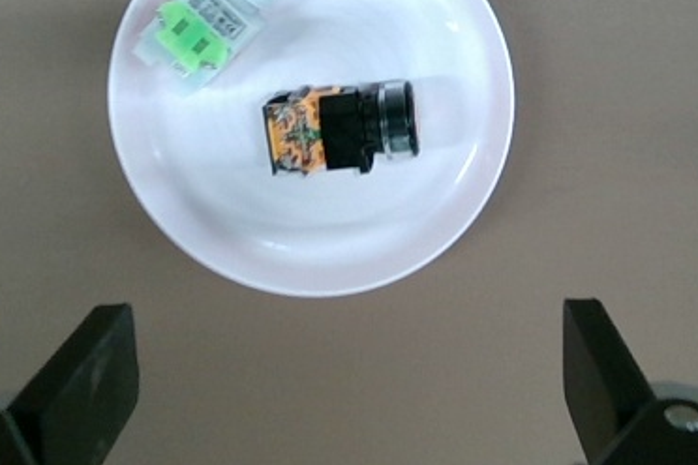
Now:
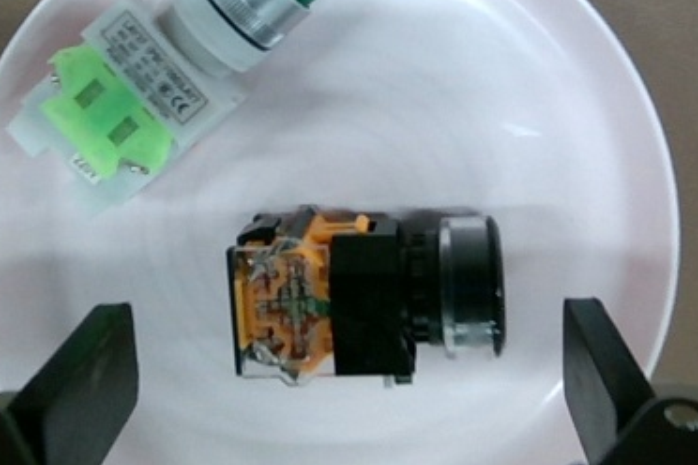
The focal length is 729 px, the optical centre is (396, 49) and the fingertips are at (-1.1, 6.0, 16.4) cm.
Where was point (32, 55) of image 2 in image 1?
[143, 9]
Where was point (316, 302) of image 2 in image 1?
[313, 131]
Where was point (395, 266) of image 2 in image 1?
[354, 109]
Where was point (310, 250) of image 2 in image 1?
[308, 103]
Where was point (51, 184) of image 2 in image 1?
[158, 83]
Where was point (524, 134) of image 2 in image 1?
[429, 37]
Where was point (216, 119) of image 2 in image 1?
[251, 36]
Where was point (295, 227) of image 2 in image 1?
[299, 94]
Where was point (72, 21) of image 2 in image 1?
out of view
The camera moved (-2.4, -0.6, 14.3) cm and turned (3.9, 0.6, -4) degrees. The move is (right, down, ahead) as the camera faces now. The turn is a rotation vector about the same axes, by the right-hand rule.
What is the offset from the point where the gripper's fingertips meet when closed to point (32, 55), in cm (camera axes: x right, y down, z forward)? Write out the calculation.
Match in image 1: (143, 9)
Lens distortion: small
Without the rotation = (143, 9) rotated by (-3.9, -0.6, 4) degrees = (137, 41)
Parallax in x = 137 - 32 = 105 px
Pixels from centre = 137 - 396 = -259 px
Depth = (focal length · move right - pixels from centre · move ahead) / parallax = (729 · (-2.4) - (-259) · 14.3) / 105 = (-1749.6 - (-3703.7)) / 105 = 1954.1 / 105 = 18.6 cm
Right of the camera = (x - centre x) · depth / focal length = (32 - 396) · 18.6 / 729 = -9.3 cm
Down from the camera = (y - centre y) · depth / focal length = (55 - 49) · 18.6 / 729 = 0.2 cm
Offset = (right, down, depth) - fingertips = (-9.3, 0.2, 18.6) - (-1.1, 6.0, 16.4) = (-8.2, -5.8, 2.2) cm
If I closed now, would that point be between the fingertips? no
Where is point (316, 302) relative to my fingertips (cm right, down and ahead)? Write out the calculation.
Match in image 1: (313, 131)
Lens distortion: small
Without the rotation = (313, 131) rotated by (-3.9, -0.6, 4) degrees = (297, 175)
Parallax in y = 175 - 302 = -127 px
Pixels from centre = 175 - 49 = 126 px
Depth = (focal length · move down - pixels from centre · move ahead) / parallax = (729 · (-0.6) - 126 · 14.3) / (-127) = (-437.4 - 1801.8) / (-127) = -2239.2 / (-127) = 17.6 cm
Right of the camera = (x - centre x) · depth / focal length = (316 - 396) · 17.6 / 729 = -1.9 cm
Down from the camera = (y - centre y) · depth / focal length = (302 - 49) · 17.6 / 729 = 6.1 cm
Offset = (right, down, depth) - fingertips = (-1.9, 6.1, 17.6) - (-1.1, 6.0, 16.4) = (-0.8, 0.1, 1.2) cm
If I closed now, would that point be between the fingertips? maybe
